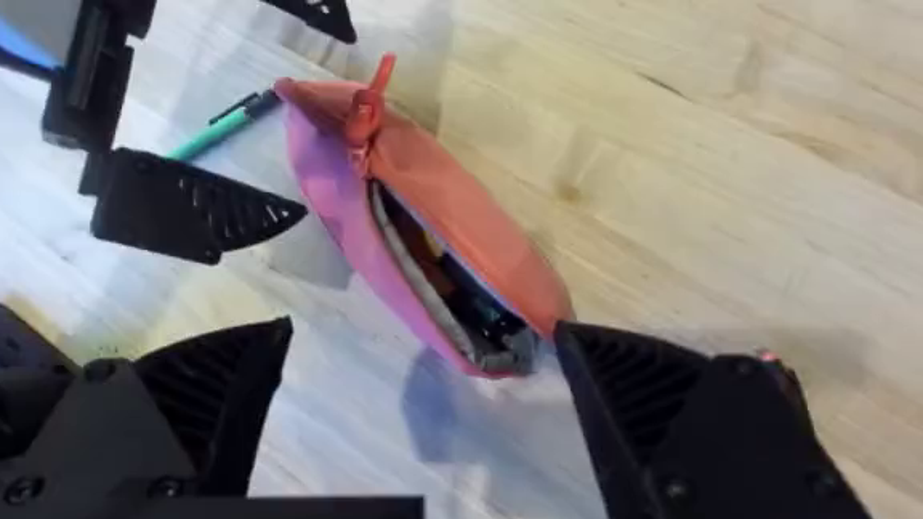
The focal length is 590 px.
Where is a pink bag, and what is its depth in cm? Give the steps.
Pixel: (366, 162)
Edge pixels: (313, 82), (530, 371)
Size in pixels = sqrt((530 - 313)**2 + (371 - 82)**2) = 361 px
Physical size ~ 20.1 cm
Depth = focal length * physical size / size in pixels = 590 * 20.1 / 361 = 32.9 cm
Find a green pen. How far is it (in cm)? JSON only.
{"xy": [255, 104], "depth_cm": 41.8}
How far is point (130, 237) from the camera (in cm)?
26.1
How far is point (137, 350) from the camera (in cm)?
43.4
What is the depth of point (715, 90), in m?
0.35
